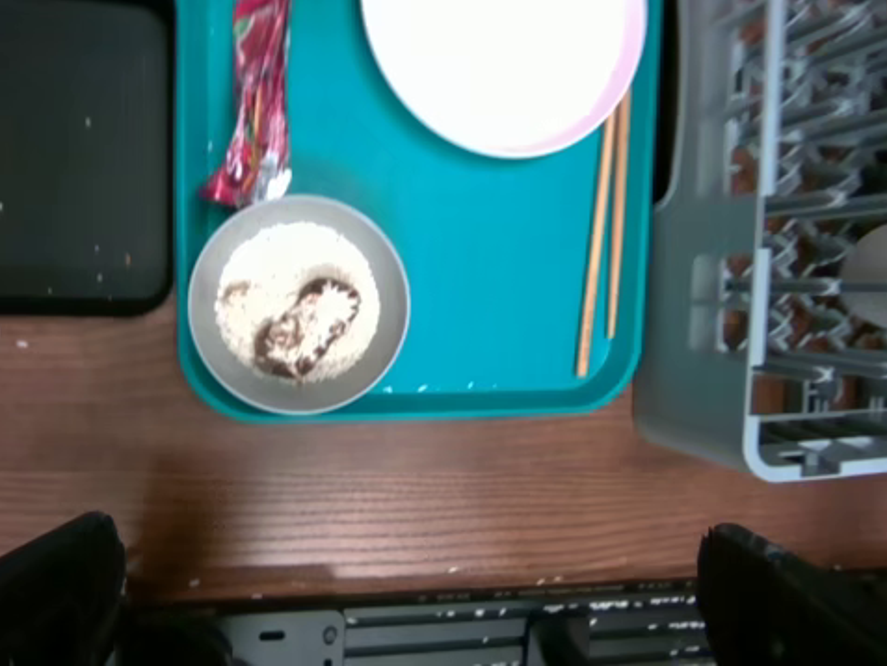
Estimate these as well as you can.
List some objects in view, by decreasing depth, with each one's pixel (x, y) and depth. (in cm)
1. wooden chopstick: [588, 317]; 41.7 cm
2. gray bowl: [278, 397]; 34.3 cm

